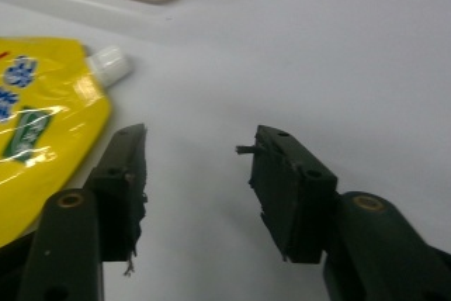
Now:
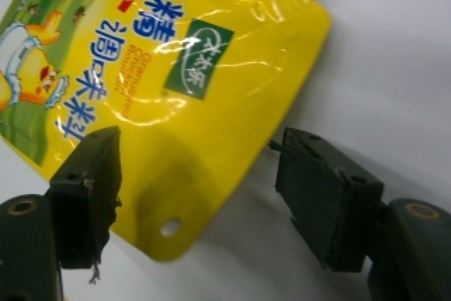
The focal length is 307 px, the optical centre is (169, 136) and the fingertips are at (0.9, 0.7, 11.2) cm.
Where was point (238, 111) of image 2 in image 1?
[52, 173]
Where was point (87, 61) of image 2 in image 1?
out of view
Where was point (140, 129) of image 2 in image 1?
out of view
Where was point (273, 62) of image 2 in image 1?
[75, 136]
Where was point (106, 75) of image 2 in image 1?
out of view
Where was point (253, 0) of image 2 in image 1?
[67, 94]
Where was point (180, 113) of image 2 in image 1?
[13, 176]
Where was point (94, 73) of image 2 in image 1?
out of view
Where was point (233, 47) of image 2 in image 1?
[48, 127]
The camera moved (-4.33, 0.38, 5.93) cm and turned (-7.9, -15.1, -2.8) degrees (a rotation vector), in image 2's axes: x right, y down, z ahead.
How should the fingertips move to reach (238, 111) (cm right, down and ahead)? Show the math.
Match in image 1: (52, 173)
Lens distortion: small
With the camera's turn undone = (52, 173) rotated by (7.9, 15.1, 2.8) degrees = (138, 126)
Disparity in x = 138 - 238 = -100 px
Pixels from centre = 138 - 169 = -31 px
Depth = (focal length * move right - pixels from centre * move ahead) / disparity = (307 * (-4.33) - (-31) * 5.93) / (-100) = (-1329.31 - (-183.83)) / (-100) = -1145.48 / (-100) = 11.5 cm
Right of the camera = (x - centre x) * depth / focal length = (238 - 169) * 11.5 / 307 = 2.6 cm
Down from the camera = (y - centre y) * depth / focal length = (111 - 136) * 11.5 / 307 = -0.9 cm
Offset = (right, down, depth) - fingertips = (2.6, -0.9, 11.5) - (0.9, 0.7, 11.2) = (1.7, -1.6, 0.3) cm
Would the fingertips close on that exact spot? maybe
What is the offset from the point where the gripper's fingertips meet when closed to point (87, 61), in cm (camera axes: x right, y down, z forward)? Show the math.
Match in image 1: out of view, so can't triangulate
Depth by eye ≈ 14.6 cm
Right of the camera = (x - centre x) * depth / focal length = (87 - 169) * 14.6 / 307 = -3.9 cm
Down from the camera = (y - centre y) * depth / focal length = (61 - 136) * 14.6 / 307 = -3.6 cm
Offset = (right, down, depth) - fingertips = (-3.9, -3.6, 14.6) - (0.9, 0.7, 11.2) = (-4.8, -4.3, 3.4) cm
Would the fingertips close on that exact spot? no
